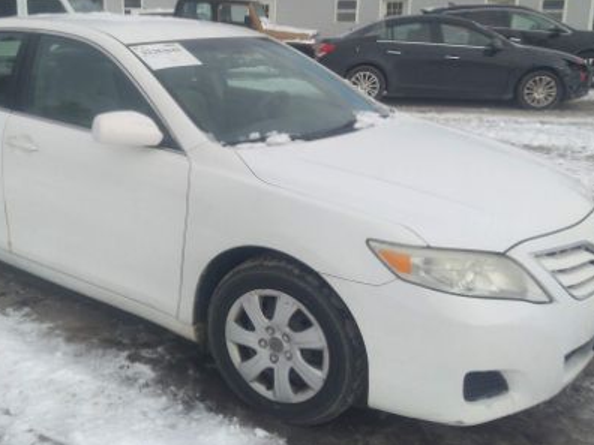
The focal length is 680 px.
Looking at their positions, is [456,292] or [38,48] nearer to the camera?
[456,292]

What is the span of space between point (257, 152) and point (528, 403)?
140 cm

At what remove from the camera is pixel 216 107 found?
3.11m

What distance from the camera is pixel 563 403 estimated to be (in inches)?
124

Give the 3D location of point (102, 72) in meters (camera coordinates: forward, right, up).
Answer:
(3.15, -0.93, 0.72)

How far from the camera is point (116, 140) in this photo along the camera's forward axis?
9.09 feet

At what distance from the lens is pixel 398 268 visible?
2.40m

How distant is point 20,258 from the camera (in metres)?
3.47

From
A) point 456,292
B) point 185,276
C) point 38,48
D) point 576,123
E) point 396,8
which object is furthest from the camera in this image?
point 396,8

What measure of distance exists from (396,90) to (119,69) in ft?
29.5

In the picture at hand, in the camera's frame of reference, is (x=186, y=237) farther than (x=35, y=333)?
No

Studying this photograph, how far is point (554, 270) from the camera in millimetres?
2597

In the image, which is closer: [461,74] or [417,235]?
[417,235]

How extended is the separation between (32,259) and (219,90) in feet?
4.26

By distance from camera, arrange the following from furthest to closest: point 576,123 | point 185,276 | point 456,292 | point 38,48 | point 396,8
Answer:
point 396,8, point 576,123, point 38,48, point 185,276, point 456,292

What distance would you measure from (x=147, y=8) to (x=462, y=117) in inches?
638

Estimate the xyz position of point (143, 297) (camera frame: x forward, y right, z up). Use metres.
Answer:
(3.00, -0.69, -0.33)

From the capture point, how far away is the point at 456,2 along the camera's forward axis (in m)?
21.9

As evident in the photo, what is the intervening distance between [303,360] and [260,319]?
228 millimetres

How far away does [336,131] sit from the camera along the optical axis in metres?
3.29

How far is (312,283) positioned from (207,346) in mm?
735

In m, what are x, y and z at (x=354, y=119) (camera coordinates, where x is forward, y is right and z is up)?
(3.53, 0.30, 0.54)

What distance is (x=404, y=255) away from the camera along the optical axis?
2401 mm
